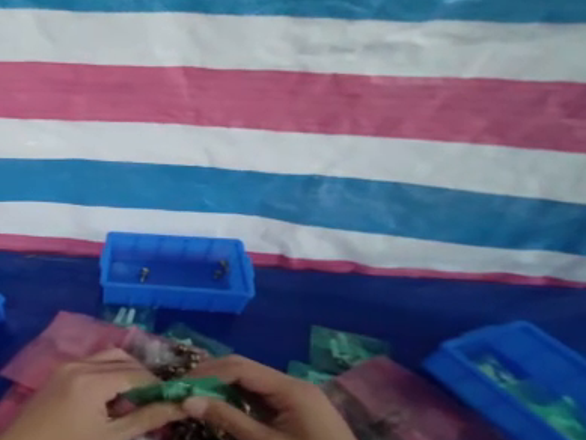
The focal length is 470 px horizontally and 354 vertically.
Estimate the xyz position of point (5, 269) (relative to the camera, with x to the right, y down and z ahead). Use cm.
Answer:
(-35.8, 9.3, 55.1)

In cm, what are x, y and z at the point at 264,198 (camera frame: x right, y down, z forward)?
(-2.9, -3.0, 53.9)

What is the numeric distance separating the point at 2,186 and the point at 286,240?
0.323 metres

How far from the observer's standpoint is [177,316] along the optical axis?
483 mm

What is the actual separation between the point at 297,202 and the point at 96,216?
216mm

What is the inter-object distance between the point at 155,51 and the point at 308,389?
34.9 cm

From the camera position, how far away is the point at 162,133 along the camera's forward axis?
452mm

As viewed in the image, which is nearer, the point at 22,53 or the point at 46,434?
the point at 46,434

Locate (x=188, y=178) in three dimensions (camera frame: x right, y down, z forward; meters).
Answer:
(-0.101, -0.058, 0.507)

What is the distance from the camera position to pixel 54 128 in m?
0.412

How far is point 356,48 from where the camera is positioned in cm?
43.0

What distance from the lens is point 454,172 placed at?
1.805ft

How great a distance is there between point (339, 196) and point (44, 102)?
0.322m

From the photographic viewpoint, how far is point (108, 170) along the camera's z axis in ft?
1.555

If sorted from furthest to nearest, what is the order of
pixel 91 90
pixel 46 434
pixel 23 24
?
pixel 91 90, pixel 23 24, pixel 46 434

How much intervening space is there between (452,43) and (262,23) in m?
0.147

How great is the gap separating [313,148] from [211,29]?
18.4 centimetres

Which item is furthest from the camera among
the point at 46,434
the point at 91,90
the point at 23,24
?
the point at 91,90

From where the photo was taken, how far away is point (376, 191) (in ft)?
1.820

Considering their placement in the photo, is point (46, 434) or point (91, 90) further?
point (91, 90)

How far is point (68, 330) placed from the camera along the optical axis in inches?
16.12

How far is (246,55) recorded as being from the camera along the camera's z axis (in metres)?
0.412
